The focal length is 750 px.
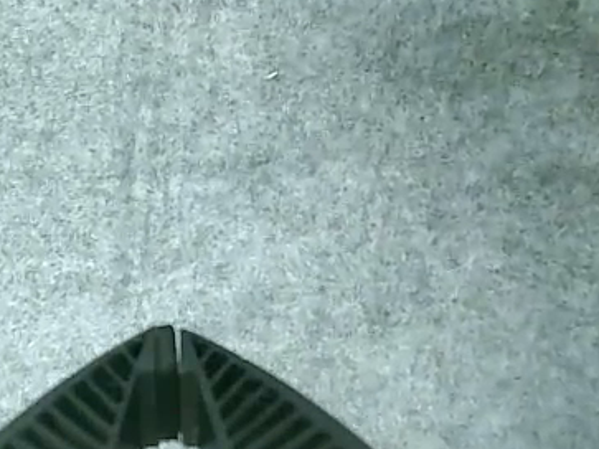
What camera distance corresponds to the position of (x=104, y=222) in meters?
0.220

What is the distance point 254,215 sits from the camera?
0.722ft

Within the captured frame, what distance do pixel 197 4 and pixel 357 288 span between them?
95 millimetres

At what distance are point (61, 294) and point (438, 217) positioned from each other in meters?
0.115

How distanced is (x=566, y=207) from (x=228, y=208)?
0.324 ft

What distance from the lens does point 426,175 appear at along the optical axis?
22.3cm

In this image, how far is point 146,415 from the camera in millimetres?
117

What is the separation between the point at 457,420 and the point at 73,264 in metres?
0.126

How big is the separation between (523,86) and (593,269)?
0.194 ft

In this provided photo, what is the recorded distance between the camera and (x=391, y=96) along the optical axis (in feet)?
0.711

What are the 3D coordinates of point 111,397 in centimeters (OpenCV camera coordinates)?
(-2.9, 2.6, 11.3)

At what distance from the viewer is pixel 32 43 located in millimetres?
208

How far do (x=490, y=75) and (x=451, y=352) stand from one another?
0.082 m

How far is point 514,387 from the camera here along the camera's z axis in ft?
0.785

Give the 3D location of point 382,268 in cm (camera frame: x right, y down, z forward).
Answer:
(2.4, 1.3, 22.8)

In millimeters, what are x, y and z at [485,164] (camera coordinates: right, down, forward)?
(53, -18, 225)

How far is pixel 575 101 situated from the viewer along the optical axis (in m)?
0.225

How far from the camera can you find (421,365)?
23.4 centimetres
